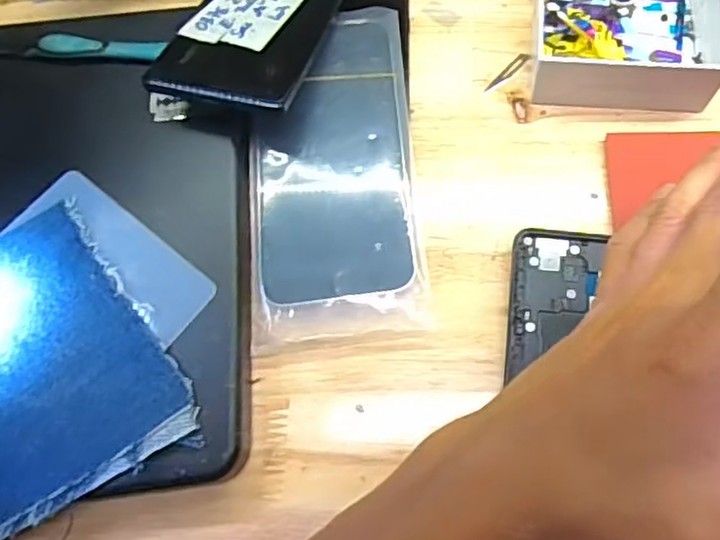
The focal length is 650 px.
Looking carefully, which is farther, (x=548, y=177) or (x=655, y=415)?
(x=548, y=177)

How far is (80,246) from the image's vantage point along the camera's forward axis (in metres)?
0.344

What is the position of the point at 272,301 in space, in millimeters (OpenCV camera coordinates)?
(-41, 14, 339)

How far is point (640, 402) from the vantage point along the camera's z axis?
0.197 metres

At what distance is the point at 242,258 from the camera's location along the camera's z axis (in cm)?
34.3

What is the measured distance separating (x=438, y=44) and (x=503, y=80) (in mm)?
46

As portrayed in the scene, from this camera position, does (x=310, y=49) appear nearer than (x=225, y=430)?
No

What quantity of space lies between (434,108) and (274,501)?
216mm

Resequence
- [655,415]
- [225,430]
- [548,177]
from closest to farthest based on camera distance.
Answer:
[655,415], [225,430], [548,177]

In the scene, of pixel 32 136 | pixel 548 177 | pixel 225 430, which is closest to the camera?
pixel 225 430

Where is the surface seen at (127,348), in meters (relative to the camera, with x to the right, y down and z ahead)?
(-0.103, 0.033, 0.325)

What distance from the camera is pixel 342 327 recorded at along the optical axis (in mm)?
340

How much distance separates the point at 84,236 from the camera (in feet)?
1.129

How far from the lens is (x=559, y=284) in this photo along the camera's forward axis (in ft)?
1.058

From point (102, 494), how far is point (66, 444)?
27 millimetres

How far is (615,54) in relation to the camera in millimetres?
337

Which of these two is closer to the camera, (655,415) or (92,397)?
(655,415)

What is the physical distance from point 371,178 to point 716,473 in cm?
21.3

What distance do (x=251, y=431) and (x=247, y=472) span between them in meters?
0.018

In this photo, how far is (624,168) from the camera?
0.340 meters

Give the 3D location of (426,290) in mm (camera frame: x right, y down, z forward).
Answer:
(35, 9, 334)

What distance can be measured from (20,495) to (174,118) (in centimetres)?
19.0

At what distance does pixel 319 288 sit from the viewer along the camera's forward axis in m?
0.335
